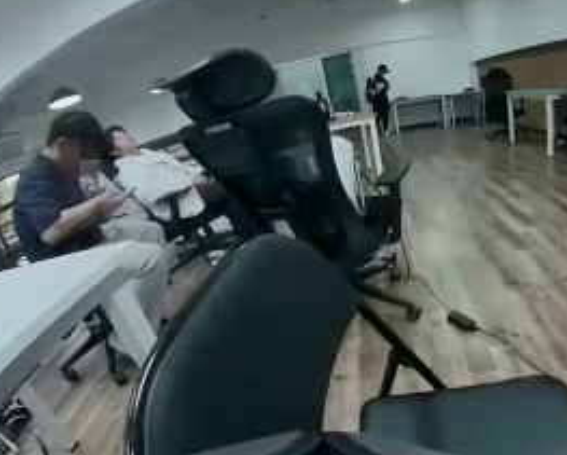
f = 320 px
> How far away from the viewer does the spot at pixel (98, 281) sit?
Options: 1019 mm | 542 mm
542 mm
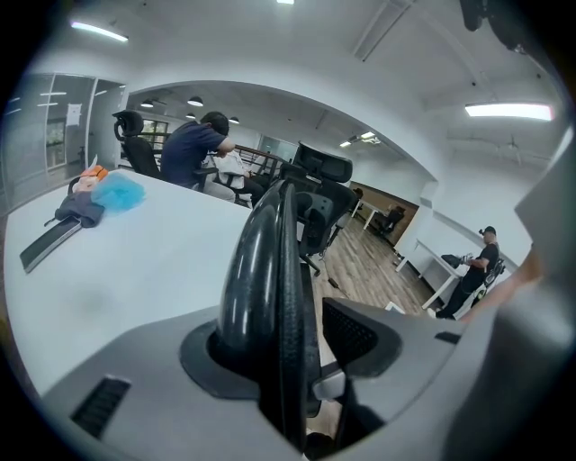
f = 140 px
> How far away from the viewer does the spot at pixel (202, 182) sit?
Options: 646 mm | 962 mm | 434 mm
962 mm
